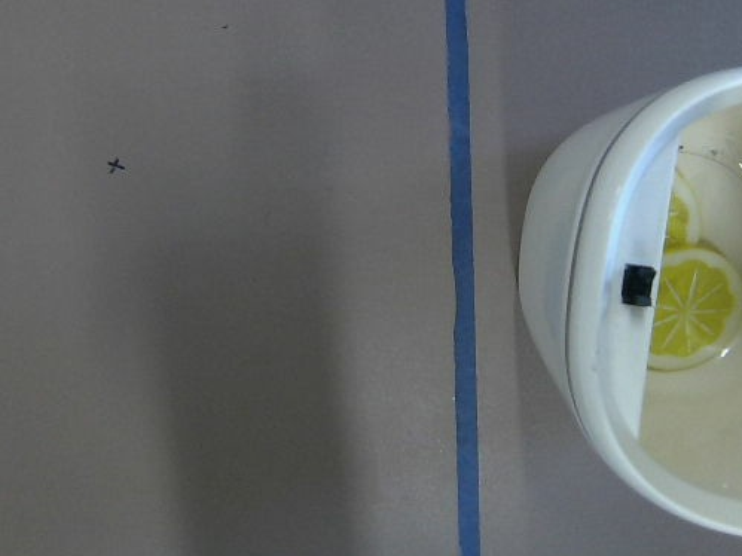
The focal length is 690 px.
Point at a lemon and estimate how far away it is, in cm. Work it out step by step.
Position in the image: (698, 314)
Edge pixels: (690, 366), (706, 248)
Apparent size = √((706 - 690)² + (366 - 248)²) = 119 px
Physical size ≈ 5.7 cm
Distance from the camera = focal length × physical size / apparent size = 690 × 5.7 / 119 = 33.1 cm
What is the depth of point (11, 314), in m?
0.341
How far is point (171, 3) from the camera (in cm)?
33.1
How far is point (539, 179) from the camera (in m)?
0.304
